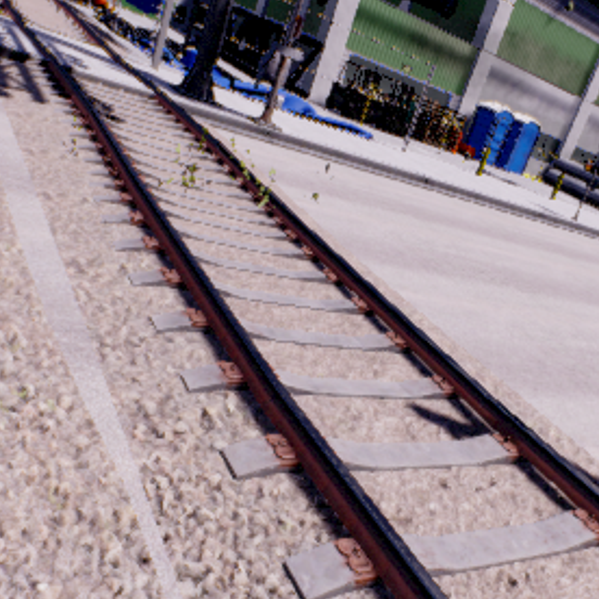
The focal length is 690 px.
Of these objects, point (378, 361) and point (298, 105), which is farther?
point (298, 105)

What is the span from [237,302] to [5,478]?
134 inches

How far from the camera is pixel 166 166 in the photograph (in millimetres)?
11450

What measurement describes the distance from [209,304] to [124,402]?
158 cm

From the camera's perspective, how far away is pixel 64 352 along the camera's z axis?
17.9 ft

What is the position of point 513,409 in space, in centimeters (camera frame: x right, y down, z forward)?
(215, 111, 666)

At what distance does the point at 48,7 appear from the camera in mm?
26391

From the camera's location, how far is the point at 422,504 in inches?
181

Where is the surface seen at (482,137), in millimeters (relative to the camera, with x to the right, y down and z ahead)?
(9475, -8238, 34838)

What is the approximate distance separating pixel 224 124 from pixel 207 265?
34.0 feet

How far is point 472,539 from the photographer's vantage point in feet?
14.2

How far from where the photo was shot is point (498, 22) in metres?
34.0

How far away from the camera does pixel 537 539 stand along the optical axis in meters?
4.50

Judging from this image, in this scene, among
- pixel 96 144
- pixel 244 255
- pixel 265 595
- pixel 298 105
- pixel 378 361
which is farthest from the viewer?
pixel 298 105

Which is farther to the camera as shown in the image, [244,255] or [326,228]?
[326,228]

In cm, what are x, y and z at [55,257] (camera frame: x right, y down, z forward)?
(-215, -36, 706)

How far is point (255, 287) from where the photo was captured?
7.64 m

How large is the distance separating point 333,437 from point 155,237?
3.83 metres

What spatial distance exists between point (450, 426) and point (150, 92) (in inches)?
510

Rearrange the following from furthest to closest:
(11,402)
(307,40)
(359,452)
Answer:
(307,40)
(359,452)
(11,402)

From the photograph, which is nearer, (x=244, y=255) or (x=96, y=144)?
(x=244, y=255)

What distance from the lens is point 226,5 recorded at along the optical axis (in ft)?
58.4

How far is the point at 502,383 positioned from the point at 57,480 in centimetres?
491
